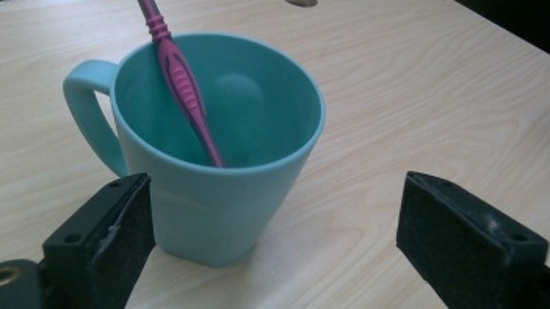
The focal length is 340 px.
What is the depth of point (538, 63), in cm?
42.7
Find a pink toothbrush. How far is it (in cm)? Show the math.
Location: (179, 77)
Edges: (166, 81), (190, 69)
Apparent size = sqrt((190 - 166)^2 + (81 - 69)^2) = 27 px
Real size: about 1.2 cm
Depth = focal length * real size / apparent size = 340 * 1.2 / 27 = 15.1 cm
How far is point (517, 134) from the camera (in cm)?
32.8
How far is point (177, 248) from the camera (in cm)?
18.4
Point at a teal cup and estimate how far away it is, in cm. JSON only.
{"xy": [213, 204], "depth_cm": 13.1}
